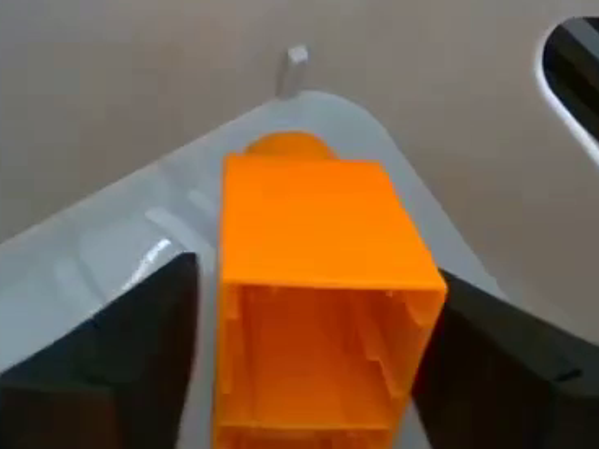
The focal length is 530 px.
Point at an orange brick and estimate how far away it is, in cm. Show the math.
Position in the image: (326, 261)
Opposite edges: (218, 300), (441, 307)
Apparent span = √((441 - 218)² + (307 - 300)²) = 223 px
Physical span ≈ 3.1 cm
Distance = focal length · physical span / apparent span = 530 · 3.1 / 223 = 7.4 cm
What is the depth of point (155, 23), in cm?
9.1
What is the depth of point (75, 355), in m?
0.064
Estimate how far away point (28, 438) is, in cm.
3.9
